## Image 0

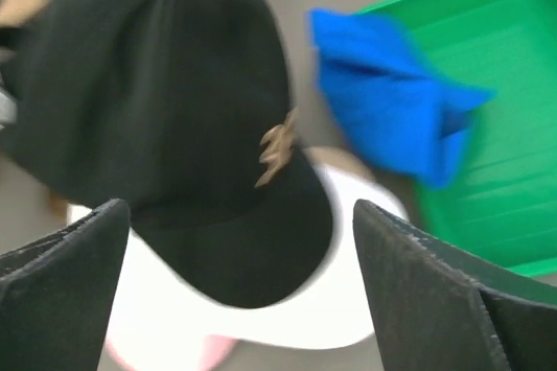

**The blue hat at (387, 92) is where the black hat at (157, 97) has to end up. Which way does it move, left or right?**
Right.

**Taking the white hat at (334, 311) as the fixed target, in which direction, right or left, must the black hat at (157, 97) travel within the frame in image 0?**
Right.

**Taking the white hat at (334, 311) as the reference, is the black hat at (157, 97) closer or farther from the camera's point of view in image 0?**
Closer.

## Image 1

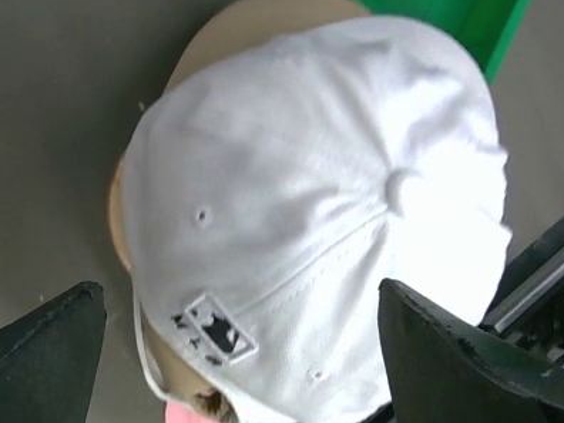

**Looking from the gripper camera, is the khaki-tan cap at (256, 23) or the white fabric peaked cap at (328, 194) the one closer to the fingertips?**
The white fabric peaked cap.

